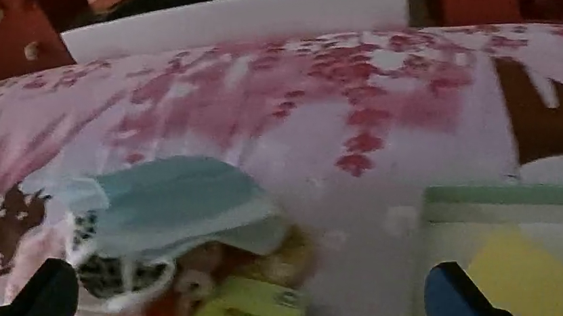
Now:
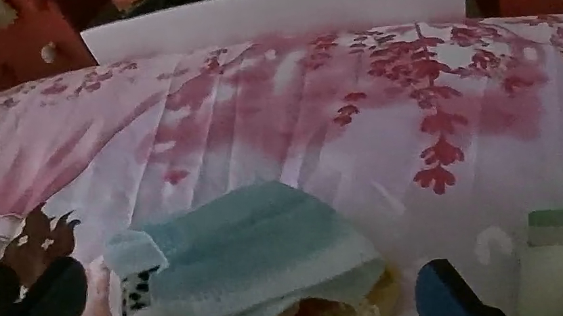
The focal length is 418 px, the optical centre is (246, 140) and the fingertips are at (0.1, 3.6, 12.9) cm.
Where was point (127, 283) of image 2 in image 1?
[81, 226]
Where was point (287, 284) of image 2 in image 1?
[204, 228]
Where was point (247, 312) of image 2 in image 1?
[170, 247]
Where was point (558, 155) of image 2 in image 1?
[474, 146]
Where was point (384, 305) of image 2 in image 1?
[297, 264]
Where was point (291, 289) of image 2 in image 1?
[206, 232]
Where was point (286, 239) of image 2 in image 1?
[210, 196]
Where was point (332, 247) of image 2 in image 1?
[246, 205]
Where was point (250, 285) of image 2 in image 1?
[175, 227]
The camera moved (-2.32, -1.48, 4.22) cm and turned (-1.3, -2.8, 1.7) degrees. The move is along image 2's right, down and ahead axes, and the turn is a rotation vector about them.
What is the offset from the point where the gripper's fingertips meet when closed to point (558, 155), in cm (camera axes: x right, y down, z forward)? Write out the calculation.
Match in image 1: (474, 146)
Lens distortion: too large to triangulate
Estimated depth ≈ 19.7 cm
Right of the camera ≈ 18.5 cm
Down from the camera ≈ 0.9 cm
From the fingertips = (right, down, depth) − fingertips = (18.5, 0.9, 19.7) − (0.1, 3.6, 12.9) = (18.4, -2.7, 6.8) cm
If I closed now, would that point be between the fingertips? no
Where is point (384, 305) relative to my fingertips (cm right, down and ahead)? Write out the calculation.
Match in image 1: (297, 264)
Lens distortion: too large to triangulate
Estimated depth ≈ 16.8 cm
Right of the camera ≈ 6.1 cm
Down from the camera ≈ 7.3 cm
From the fingertips = (right, down, depth) − fingertips = (6.1, 7.3, 16.8) − (0.1, 3.6, 12.9) = (6.0, 3.7, 3.9) cm
If I closed now, would that point be between the fingertips? no
